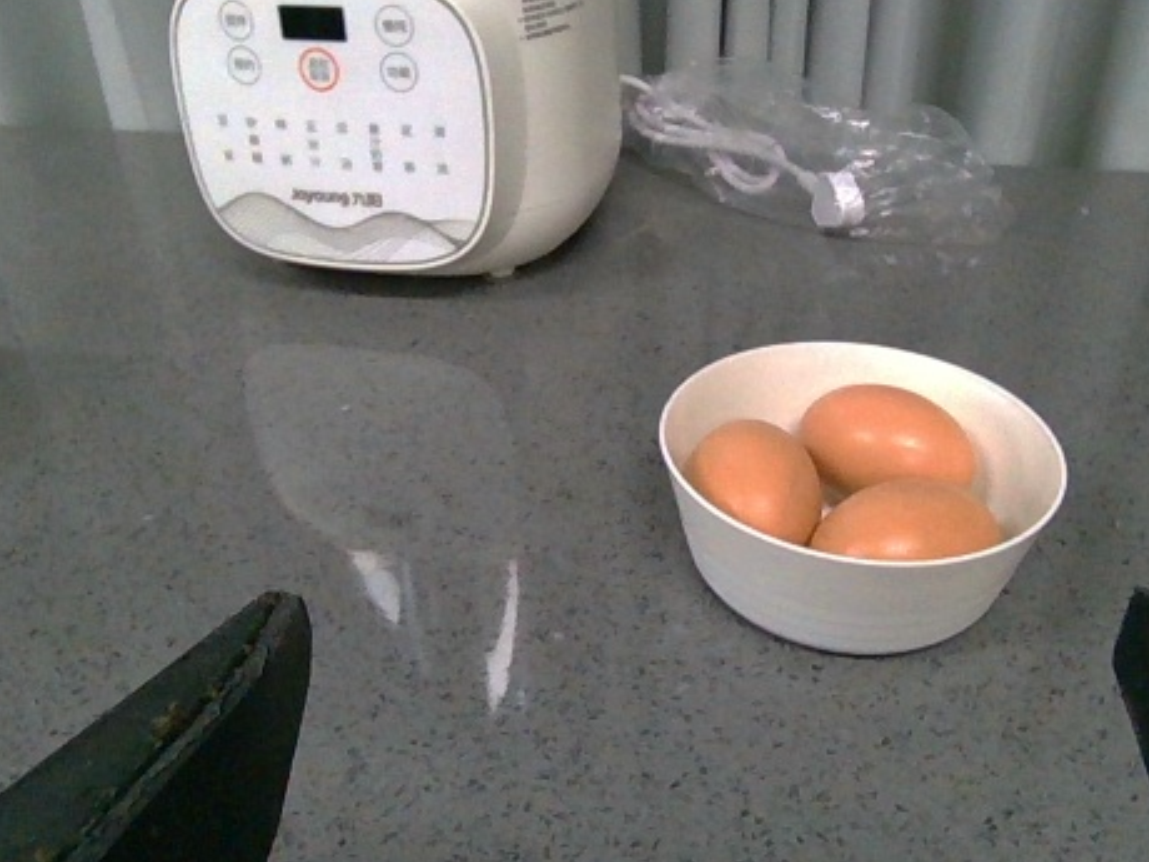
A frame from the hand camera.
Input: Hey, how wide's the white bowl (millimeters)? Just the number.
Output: 106
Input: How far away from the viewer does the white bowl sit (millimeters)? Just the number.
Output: 263
